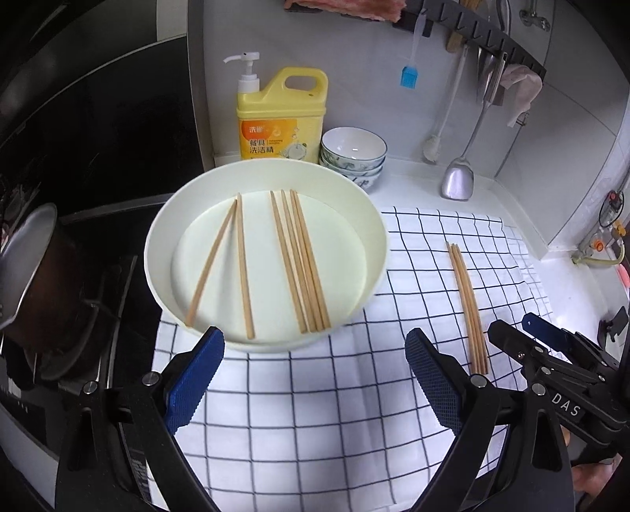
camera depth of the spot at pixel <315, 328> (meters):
0.25
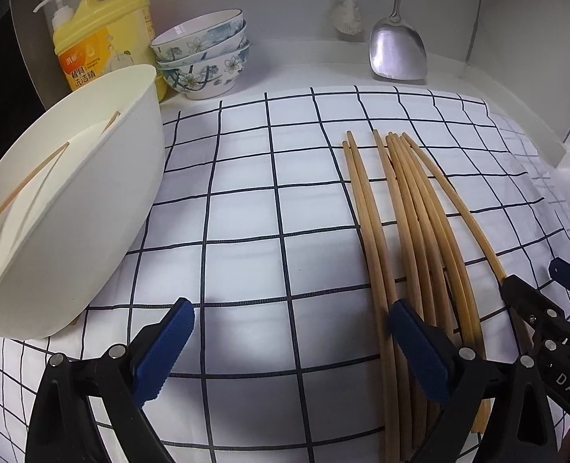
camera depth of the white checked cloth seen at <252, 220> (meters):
0.15
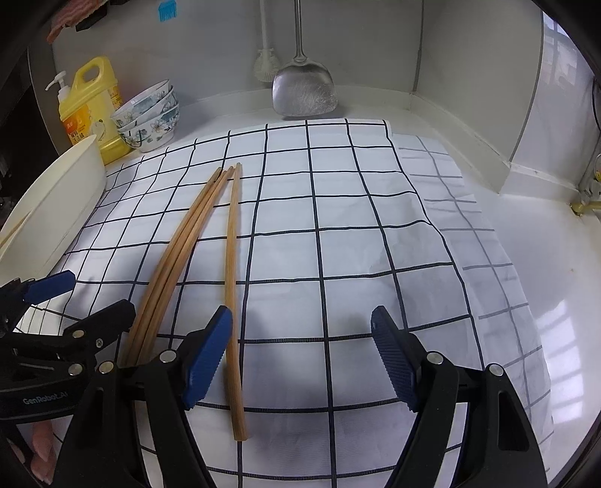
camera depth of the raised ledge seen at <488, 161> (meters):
0.20
